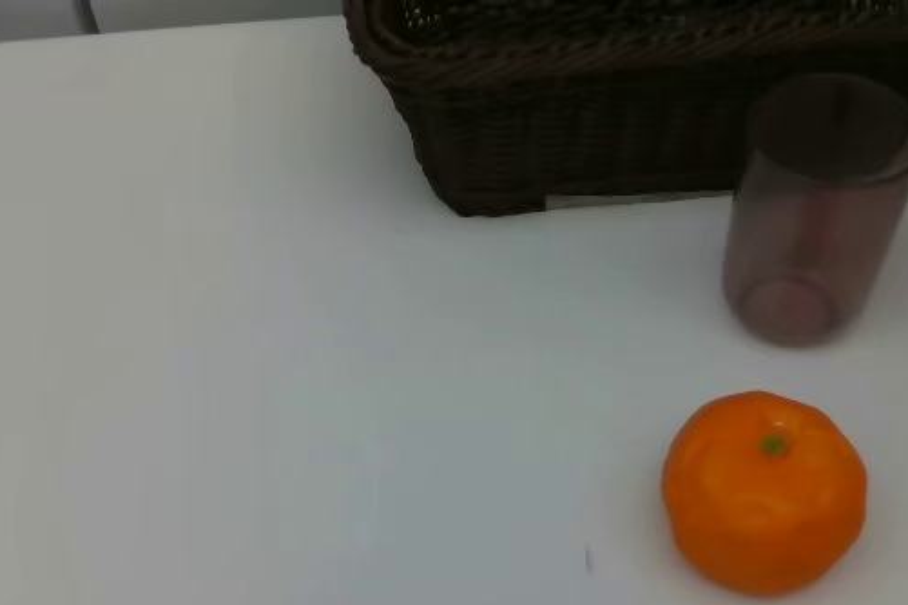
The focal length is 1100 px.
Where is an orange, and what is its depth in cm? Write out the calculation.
Pixel: (765, 491)
Edges: (688, 420), (833, 564)
Apparent span = sqrt((833 - 688)**2 + (564 - 420)**2) = 204 px
Physical span ~ 7.5 cm
Distance = focal length * physical span / apparent span = 1100 * 7.5 / 204 = 40.4 cm
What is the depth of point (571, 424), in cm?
47.5
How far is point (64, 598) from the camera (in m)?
0.43
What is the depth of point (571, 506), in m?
0.45
